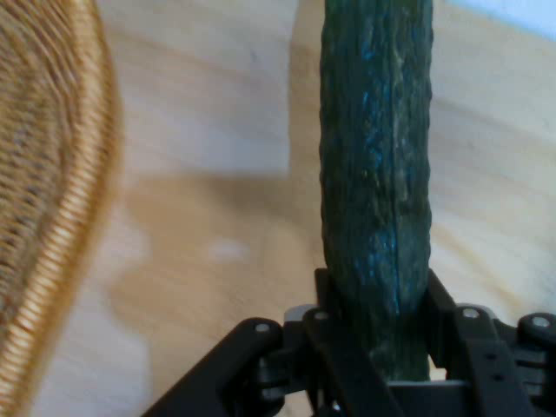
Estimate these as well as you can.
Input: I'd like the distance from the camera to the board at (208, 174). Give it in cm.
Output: Depth: 25.3 cm.
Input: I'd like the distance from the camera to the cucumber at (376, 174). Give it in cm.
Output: Depth: 14.8 cm.
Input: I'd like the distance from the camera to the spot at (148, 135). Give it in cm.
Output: Depth: 25.6 cm.
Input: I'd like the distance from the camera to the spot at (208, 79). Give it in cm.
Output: Depth: 25.8 cm.
